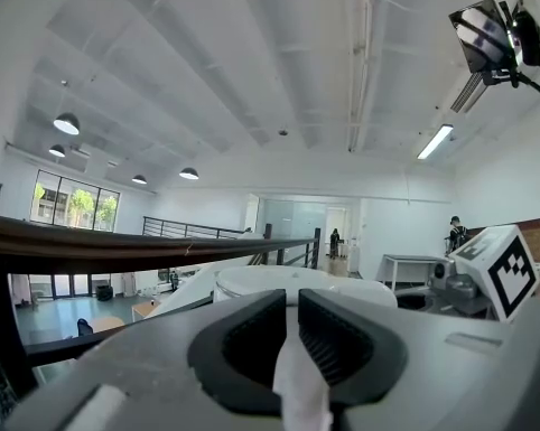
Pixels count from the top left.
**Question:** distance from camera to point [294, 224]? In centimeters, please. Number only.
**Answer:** 620.9

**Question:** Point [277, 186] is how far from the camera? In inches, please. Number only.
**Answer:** 185.0

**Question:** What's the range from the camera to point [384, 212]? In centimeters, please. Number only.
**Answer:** 364.3

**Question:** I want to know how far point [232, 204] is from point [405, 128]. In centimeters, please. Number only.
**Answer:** 498.6

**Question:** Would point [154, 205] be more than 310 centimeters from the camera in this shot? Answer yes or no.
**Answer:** yes

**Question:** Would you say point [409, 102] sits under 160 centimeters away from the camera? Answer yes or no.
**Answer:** no

